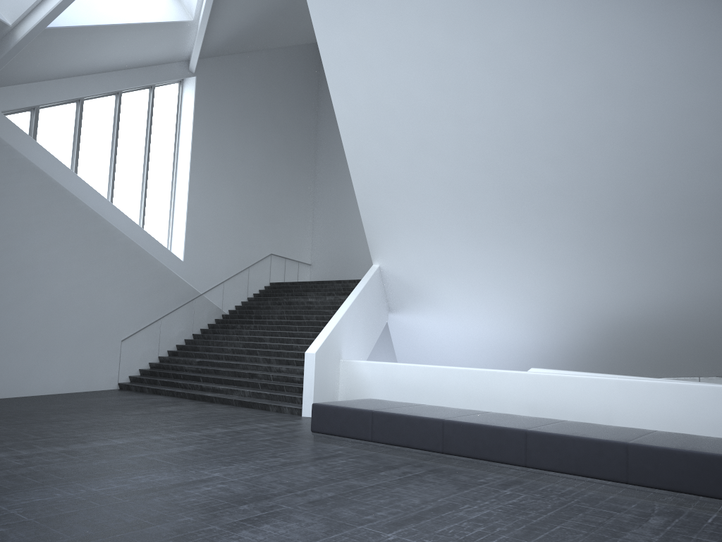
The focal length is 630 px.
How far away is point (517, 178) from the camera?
40.9ft

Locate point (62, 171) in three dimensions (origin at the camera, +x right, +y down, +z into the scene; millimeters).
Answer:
(-7119, -2362, 14907)

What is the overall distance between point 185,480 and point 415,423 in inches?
124

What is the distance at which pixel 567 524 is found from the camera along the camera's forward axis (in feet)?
18.4

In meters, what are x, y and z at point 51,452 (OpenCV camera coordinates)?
(-3.89, 2.28, 7.85)

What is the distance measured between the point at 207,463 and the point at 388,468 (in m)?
2.20

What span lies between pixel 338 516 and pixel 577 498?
105 inches

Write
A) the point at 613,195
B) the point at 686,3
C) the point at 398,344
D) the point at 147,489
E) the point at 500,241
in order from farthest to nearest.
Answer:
the point at 398,344, the point at 500,241, the point at 613,195, the point at 686,3, the point at 147,489

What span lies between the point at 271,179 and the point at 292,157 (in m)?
2.12

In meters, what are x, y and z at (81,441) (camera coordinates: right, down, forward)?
(-3.90, 2.37, 8.71)

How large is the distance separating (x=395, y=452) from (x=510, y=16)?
22.9 feet

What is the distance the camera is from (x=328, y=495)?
20.6 ft

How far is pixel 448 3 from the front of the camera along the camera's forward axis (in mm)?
10500

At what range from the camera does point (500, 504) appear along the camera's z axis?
617 centimetres

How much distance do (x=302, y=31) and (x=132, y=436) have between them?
19.2 m

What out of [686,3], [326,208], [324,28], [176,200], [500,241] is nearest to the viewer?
[686,3]

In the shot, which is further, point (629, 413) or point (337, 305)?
point (337, 305)

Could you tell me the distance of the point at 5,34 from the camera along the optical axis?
11.6 meters

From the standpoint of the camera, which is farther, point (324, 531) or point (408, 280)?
point (408, 280)

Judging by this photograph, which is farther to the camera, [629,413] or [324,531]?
[629,413]

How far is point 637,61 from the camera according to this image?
9303mm

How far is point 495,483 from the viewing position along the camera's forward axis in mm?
7135

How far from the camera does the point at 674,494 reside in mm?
6451
